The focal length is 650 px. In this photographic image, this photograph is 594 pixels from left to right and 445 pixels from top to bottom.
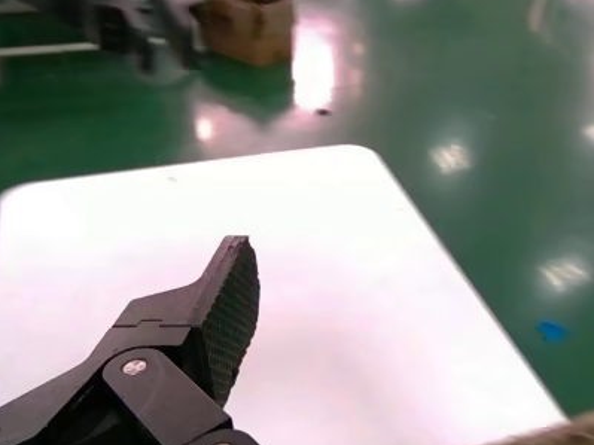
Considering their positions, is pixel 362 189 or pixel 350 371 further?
pixel 362 189

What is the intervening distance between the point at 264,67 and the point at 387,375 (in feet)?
6.729

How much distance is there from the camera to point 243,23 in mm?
2542

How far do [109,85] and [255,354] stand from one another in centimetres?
194.4

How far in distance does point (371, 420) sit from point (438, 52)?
232.1 centimetres

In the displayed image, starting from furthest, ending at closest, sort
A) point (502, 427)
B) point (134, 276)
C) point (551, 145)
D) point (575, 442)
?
point (551, 145) → point (134, 276) → point (502, 427) → point (575, 442)

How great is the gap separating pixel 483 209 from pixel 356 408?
4.077ft

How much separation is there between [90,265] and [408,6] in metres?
2.706

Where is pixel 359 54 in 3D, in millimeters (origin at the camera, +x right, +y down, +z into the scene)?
(264, -694, 2676)

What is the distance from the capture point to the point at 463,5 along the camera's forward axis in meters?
3.206

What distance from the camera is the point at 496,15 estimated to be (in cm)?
307.2

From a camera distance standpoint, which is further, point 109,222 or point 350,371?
point 109,222

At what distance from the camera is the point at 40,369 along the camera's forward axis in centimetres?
70.9

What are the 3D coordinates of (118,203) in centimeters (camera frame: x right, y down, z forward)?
(-23.6, -2.6, 94.4)

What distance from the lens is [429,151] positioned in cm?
204.4

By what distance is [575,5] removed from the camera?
3.223 m

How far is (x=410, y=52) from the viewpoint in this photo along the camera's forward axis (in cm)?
269.6

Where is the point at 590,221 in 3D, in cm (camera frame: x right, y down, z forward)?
(82.1, -0.4, 171.1)

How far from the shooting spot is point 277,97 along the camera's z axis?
7.725 feet

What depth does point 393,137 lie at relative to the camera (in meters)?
2.118

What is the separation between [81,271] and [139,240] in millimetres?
80

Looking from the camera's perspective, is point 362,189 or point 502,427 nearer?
point 502,427

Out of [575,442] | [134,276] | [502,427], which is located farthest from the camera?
[134,276]
